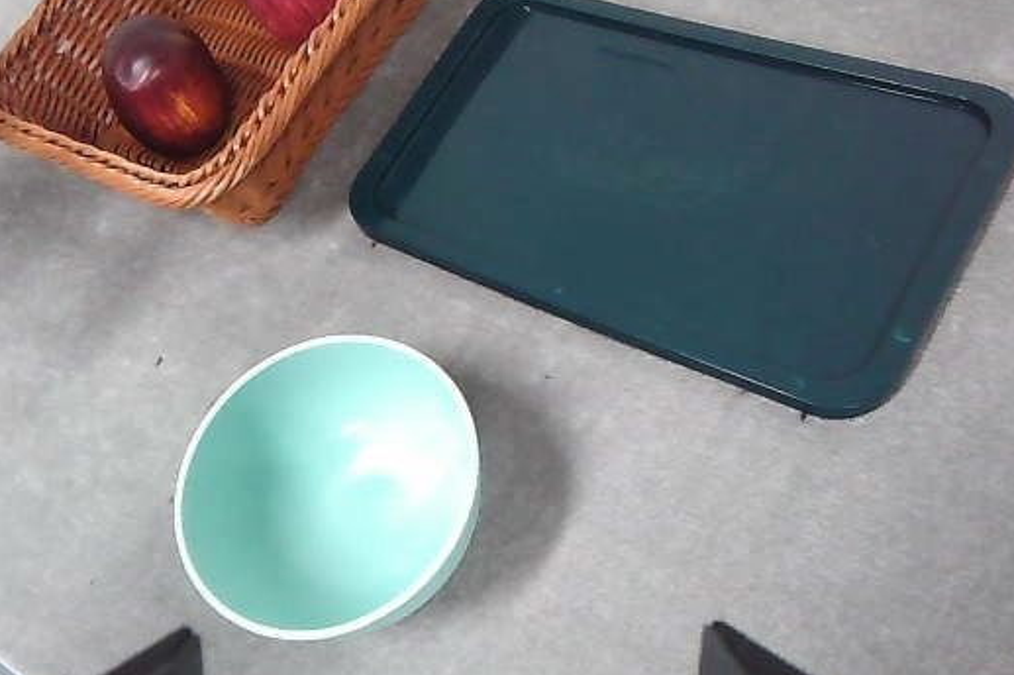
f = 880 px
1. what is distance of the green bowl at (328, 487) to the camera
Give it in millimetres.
Maybe 382 mm.
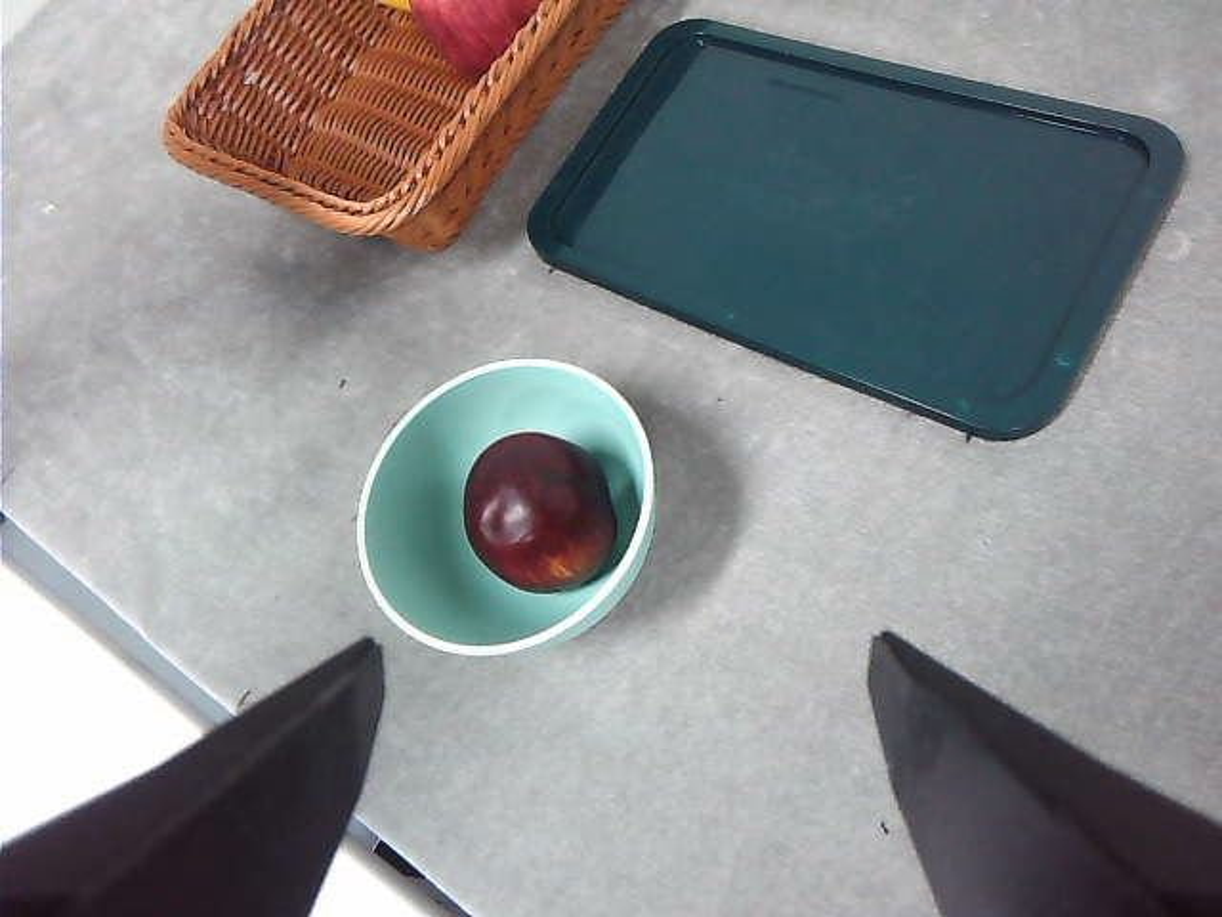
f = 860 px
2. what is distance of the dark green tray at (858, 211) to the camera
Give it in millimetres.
Maybe 396 mm.
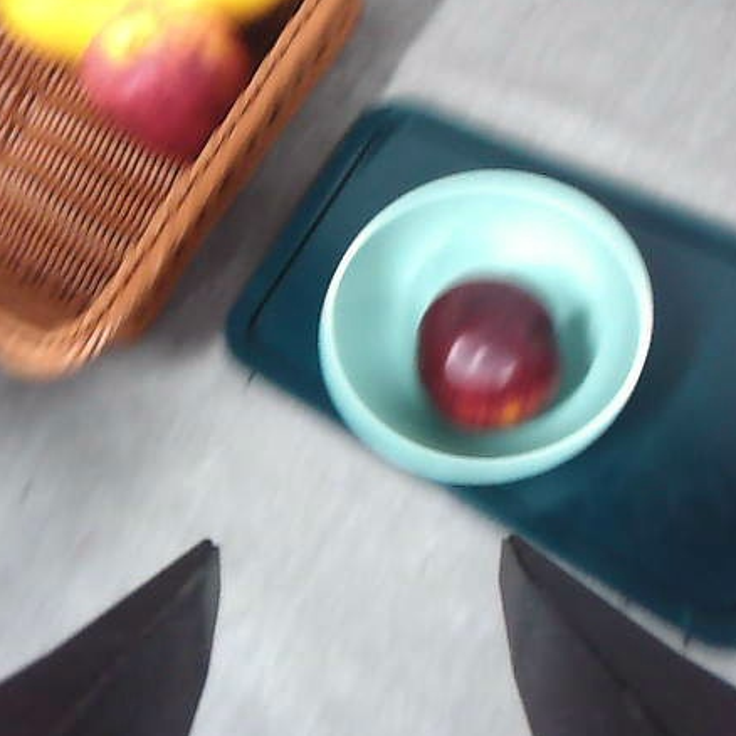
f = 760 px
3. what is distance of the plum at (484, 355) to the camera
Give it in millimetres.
Maybe 281 mm.
